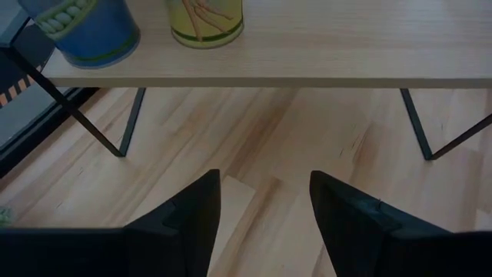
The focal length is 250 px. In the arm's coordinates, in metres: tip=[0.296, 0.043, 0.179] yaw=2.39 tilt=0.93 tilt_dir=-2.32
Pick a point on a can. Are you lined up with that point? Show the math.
Can: pixel (205, 20)
Where the gripper would land if lowered vertically: (259, 253)
Offset right in the picture ≈ -0.042 m
Offset up in the picture ≈ 0.139 m
Picture right, in the arm's axes = (cos(yaw), sin(yaw)) = (cos(2.39), sin(2.39)) = (-0.731, 0.683)
Picture up, in the arm's axes = (-sin(yaw), cos(yaw)) = (-0.683, -0.731)
Move = offset right * picture right + offset up * picture up = -0.042 * (-0.731, 0.683) + 0.139 * (-0.683, -0.731) = (-0.064, -0.130) m
Goal = tip + move = (0.296, 0.043) + (-0.064, -0.130) = (0.232, -0.087) m
Length of the move = sqrt((-0.064)^2 + (-0.130)^2) = 0.145 m
Lined up (within 0.02 m)? 0.145 >= 0.02, so no
